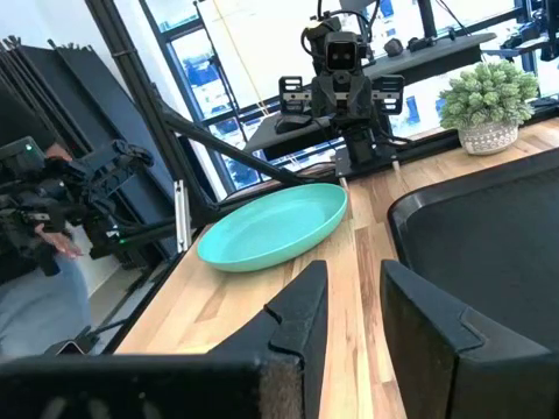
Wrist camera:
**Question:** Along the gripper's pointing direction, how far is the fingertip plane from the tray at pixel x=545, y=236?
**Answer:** approx. 26.3 centimeters

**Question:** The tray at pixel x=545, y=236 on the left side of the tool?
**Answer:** no

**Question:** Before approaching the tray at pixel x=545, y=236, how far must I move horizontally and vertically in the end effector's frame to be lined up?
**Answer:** right by 22.3 centimeters, down by 10.8 centimeters

